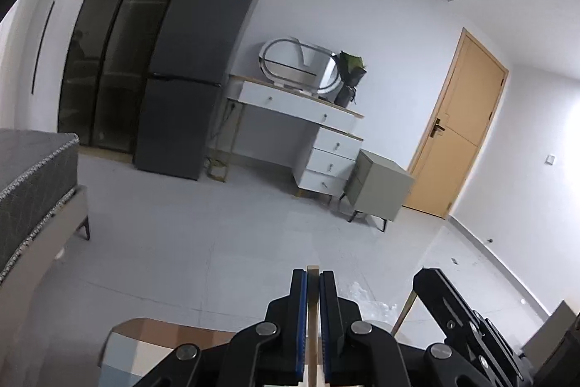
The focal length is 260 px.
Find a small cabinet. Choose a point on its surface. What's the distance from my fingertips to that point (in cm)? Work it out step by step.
Where the fingertips would meet: pixel (310, 283), depth ≈ 13.1 cm
Small cabinet: pixel (378, 186), depth ≈ 172.0 cm
Ahead = object depth - fingertip depth = 172.0 - 13.1 = 158.9 cm
Right of the fingertips ≈ 46.2 cm
Down from the fingertips ≈ -23.7 cm
Distance = √(ahead² + right² + down²) = √(158.9² + 46.2² + (-23.7)²) = 167.2 cm
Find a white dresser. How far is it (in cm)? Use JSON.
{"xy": [312, 131], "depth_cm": 180.1}
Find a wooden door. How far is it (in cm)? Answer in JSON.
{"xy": [458, 128], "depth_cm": 236.6}
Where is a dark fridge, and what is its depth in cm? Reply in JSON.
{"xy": [195, 74], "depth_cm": 120.3}
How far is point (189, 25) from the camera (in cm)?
102.5
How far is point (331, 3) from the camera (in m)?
1.52
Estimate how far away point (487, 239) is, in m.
2.39
